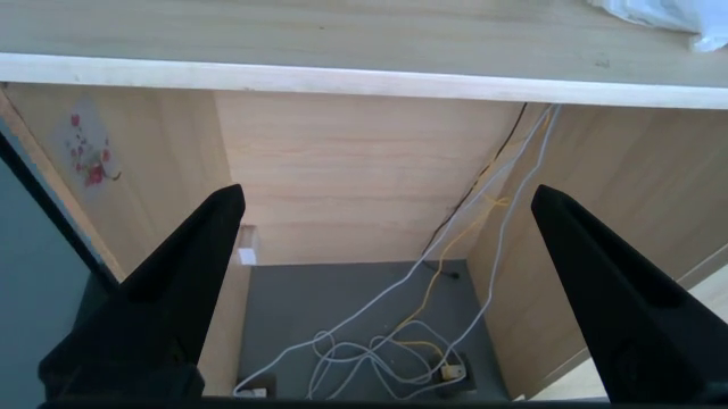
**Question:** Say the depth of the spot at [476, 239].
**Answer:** 1.30 meters

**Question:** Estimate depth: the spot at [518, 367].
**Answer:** 1.07 meters

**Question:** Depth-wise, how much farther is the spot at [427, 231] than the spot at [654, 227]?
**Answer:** 0.58 meters

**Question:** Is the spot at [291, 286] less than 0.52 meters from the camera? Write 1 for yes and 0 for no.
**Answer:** 0

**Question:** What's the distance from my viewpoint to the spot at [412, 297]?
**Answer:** 1.27 meters

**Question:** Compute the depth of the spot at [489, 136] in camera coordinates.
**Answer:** 0.98 meters

